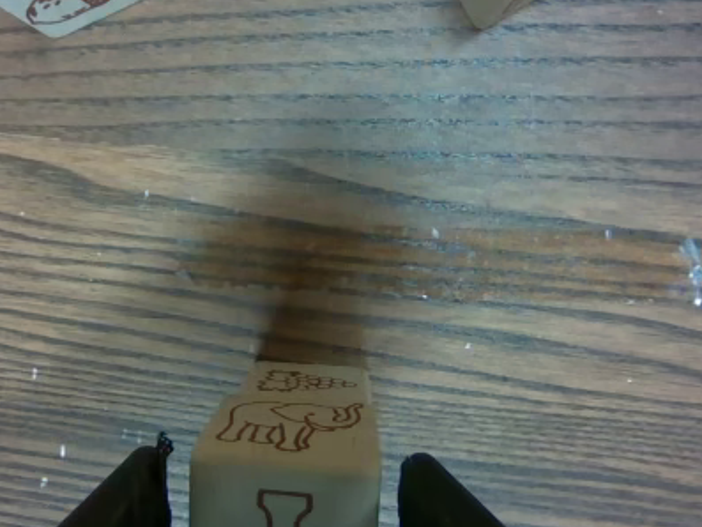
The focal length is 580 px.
* **the spot at pixel (168, 167) depth (from camera):** 145 mm.
* **the spot at pixel (186, 181) depth (from camera):** 145 mm.
* **the spot at pixel (579, 336) depth (from camera):** 149 mm.
* **the spot at pixel (414, 78) depth (from camera):** 144 mm.
* **the spot at pixel (483, 22) depth (from camera):** 139 mm.
